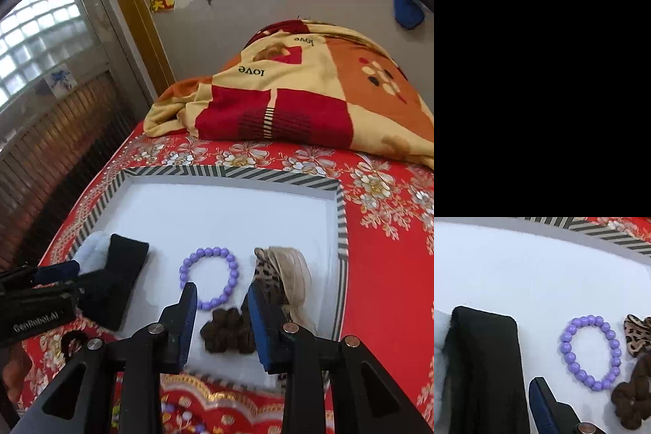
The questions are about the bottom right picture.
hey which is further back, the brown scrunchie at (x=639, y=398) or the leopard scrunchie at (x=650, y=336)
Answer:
the leopard scrunchie
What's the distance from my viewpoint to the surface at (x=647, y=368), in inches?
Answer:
8.4 inches
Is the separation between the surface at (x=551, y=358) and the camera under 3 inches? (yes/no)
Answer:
no
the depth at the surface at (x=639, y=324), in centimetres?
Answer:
23.1 centimetres
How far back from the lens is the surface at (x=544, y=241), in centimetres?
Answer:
25.1 centimetres
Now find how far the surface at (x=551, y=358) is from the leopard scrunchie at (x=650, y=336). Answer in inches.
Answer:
4.4 inches
